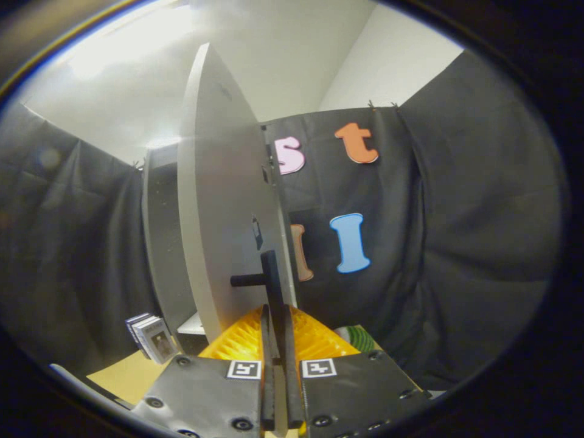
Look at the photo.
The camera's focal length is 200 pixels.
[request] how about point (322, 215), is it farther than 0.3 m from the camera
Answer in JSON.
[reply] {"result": true}
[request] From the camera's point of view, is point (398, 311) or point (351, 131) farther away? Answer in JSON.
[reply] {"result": "point (351, 131)"}
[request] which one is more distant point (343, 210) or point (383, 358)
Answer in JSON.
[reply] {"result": "point (343, 210)"}
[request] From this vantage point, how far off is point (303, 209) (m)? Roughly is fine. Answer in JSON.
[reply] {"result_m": 0.87}
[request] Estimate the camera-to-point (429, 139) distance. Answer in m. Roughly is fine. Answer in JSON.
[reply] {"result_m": 0.69}
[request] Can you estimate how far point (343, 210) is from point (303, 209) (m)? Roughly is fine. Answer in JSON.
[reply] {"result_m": 0.17}
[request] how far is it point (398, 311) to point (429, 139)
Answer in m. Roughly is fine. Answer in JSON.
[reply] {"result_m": 0.93}
